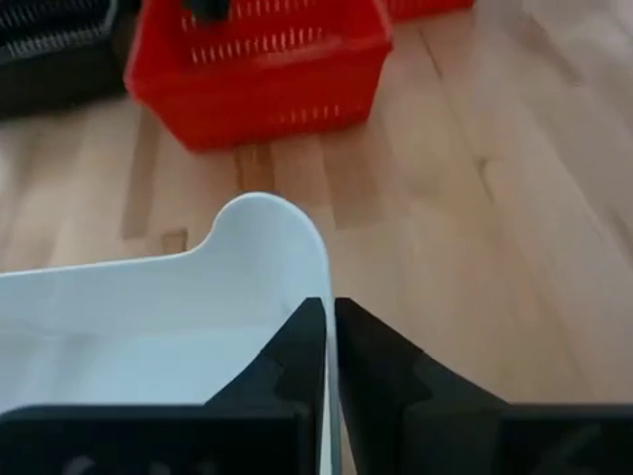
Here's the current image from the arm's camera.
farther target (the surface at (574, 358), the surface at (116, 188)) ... the surface at (116, 188)
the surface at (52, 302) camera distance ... 19.2 cm
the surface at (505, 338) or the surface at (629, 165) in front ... the surface at (505, 338)
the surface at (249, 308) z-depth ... 18.8 cm
